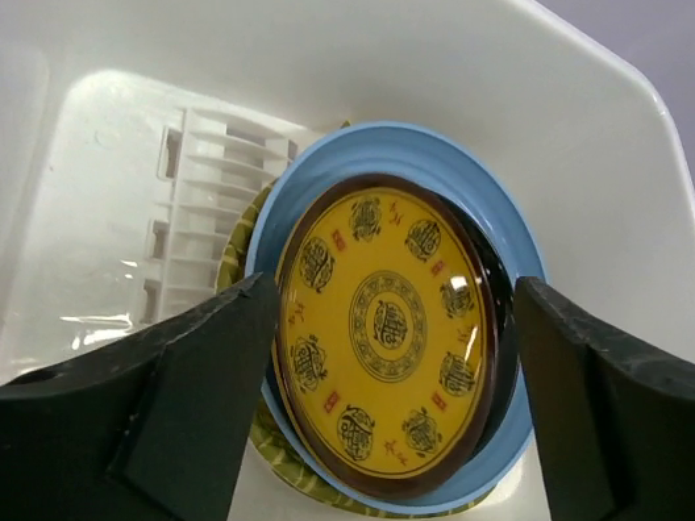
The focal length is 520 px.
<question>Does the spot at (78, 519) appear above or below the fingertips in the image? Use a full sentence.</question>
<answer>The spot at (78, 519) appears below the fingertips in the image.</answer>
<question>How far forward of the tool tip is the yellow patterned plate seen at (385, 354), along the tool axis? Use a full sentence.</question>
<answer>Only counting the approach direction, the yellow patterned plate seen at (385, 354) is forward of the fingertip plane by 2.9 centimetres.</answer>
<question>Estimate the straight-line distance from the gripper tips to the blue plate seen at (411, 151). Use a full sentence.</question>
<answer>Measured from the fingertips, the blue plate seen at (411, 151) is 15.6 centimetres away.</answer>
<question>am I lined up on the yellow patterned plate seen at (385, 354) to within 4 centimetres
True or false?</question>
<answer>False.</answer>
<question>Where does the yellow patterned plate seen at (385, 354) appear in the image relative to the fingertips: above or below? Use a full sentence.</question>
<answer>The yellow patterned plate seen at (385, 354) appears below the fingertips in the image.</answer>
